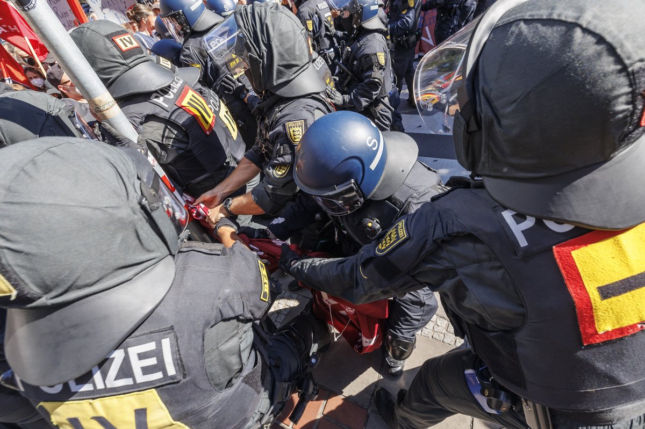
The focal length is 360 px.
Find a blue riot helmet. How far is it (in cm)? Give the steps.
Position in the image: (351, 162)
Endpoints: (296, 166), (416, 155)
Apparent size = √((416 − 296)² + (166 − 155)²) = 121 px
Real size ≈ 32.0 cm
Depth = focal length × real size / apparent size = 360 × 32.0 / 121 = 95.2 cm
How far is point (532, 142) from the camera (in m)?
0.566
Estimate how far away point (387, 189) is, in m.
0.977
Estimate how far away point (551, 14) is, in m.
0.533
